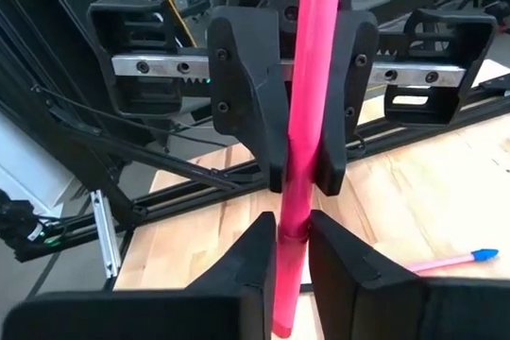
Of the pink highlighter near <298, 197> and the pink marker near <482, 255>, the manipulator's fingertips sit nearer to the pink highlighter.
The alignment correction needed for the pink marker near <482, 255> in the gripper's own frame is 23.0 cm right and 14.4 cm down.
